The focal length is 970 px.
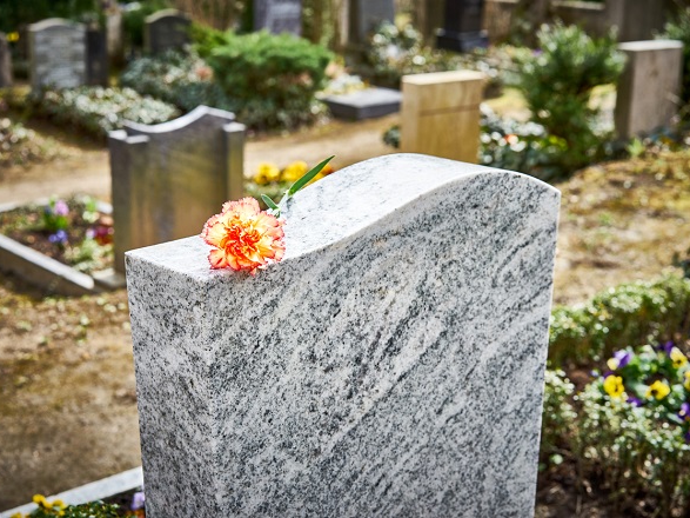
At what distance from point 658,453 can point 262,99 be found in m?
8.70

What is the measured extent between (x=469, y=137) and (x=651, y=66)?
2248 millimetres

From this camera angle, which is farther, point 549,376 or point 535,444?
point 549,376

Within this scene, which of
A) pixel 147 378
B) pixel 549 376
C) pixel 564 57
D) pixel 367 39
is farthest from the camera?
pixel 367 39

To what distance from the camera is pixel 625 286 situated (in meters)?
5.05

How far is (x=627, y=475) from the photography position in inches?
146

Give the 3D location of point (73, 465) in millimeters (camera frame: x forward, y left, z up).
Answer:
(4441, 1242, -943)

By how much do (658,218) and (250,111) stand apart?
569 centimetres

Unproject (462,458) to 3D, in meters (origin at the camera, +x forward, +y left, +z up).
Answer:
(3.04, -0.37, -0.63)

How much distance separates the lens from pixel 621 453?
365 cm

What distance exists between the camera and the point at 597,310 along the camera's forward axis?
4817 mm

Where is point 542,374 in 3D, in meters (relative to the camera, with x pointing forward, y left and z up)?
(3.20, -0.65, -0.38)

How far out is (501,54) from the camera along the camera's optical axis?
48.9ft

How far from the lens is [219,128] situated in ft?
22.2

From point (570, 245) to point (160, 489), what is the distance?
4653 millimetres

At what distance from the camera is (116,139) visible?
20.9 ft

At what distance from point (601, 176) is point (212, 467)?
6368mm

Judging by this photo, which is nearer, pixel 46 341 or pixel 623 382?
pixel 623 382

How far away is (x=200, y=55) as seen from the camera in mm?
12768

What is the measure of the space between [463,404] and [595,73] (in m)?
6.56

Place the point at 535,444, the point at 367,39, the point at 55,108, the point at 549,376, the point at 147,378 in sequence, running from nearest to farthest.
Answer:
the point at 147,378
the point at 535,444
the point at 549,376
the point at 55,108
the point at 367,39

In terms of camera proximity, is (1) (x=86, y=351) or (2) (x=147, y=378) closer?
(2) (x=147, y=378)

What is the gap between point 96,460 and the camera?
4.47 metres
